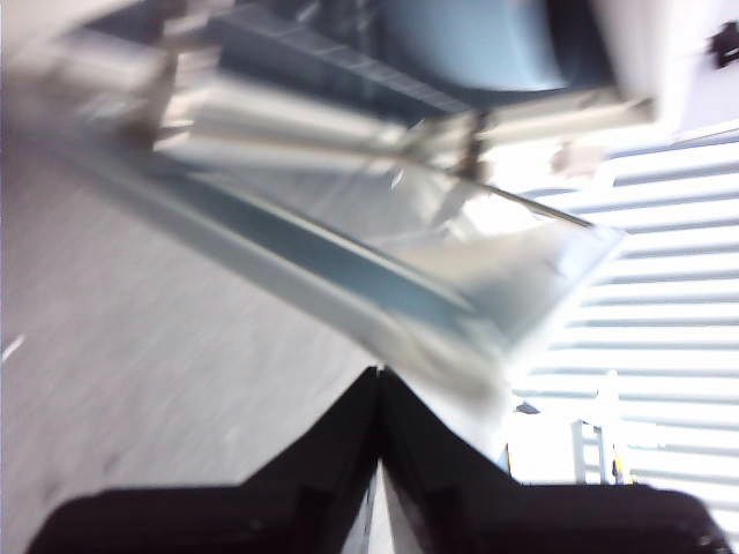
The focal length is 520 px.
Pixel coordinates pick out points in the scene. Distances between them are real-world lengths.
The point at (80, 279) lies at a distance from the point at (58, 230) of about two centimetres.
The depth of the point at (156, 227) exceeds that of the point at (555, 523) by eighteen centimetres.
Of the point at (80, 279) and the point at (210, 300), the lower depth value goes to the point at (80, 279).
